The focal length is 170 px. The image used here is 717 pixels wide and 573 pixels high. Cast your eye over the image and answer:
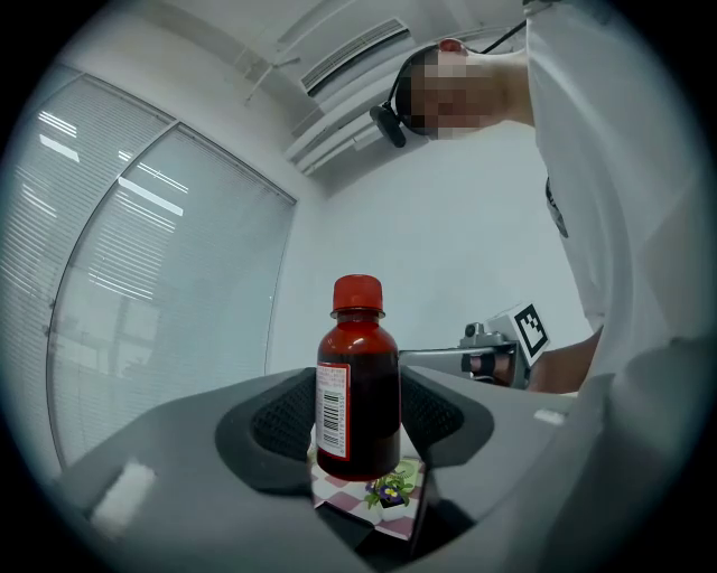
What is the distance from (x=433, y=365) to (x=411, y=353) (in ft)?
0.086

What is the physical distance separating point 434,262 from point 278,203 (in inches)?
45.34

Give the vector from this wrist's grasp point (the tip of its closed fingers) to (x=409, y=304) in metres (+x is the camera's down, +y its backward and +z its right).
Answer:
(0.040, -0.674, 0.231)

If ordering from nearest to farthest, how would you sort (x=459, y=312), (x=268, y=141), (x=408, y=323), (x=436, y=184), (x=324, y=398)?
(x=324, y=398) → (x=459, y=312) → (x=408, y=323) → (x=436, y=184) → (x=268, y=141)

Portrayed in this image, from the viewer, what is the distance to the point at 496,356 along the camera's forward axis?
138 mm

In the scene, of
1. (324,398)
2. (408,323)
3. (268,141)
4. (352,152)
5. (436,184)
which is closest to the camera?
(324,398)

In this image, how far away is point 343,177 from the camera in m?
1.567

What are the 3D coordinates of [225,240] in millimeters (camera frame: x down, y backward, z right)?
(-252, -779, -740)

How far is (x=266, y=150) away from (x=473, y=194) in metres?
1.528

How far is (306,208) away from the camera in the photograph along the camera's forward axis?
1.344m

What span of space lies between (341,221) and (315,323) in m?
0.831

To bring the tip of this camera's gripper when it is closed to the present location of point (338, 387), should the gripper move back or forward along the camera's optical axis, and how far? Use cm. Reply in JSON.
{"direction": "back", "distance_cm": 2.0}

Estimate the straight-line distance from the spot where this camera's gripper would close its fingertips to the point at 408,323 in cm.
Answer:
68.6

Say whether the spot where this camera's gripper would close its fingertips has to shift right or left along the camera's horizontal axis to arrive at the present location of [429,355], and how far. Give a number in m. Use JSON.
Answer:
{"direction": "right", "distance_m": 0.067}

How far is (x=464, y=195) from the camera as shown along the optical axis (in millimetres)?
800

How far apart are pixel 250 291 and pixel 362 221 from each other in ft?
2.862

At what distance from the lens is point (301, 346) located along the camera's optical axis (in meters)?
1.037

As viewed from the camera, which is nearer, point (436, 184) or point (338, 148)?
point (436, 184)

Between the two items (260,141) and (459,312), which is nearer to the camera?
(459,312)

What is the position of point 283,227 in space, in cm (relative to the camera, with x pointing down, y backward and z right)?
(-42.2, -113.8, -54.8)

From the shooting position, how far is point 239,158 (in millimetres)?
846

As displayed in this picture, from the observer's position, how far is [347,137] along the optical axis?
109.4cm

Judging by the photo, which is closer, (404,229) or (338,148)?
(404,229)

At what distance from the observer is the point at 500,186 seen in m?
0.684

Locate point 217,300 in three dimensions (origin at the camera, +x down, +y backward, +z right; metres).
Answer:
(0.076, -0.700, -0.705)

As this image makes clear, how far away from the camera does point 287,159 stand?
123.8 centimetres

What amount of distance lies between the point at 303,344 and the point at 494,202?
139.9cm
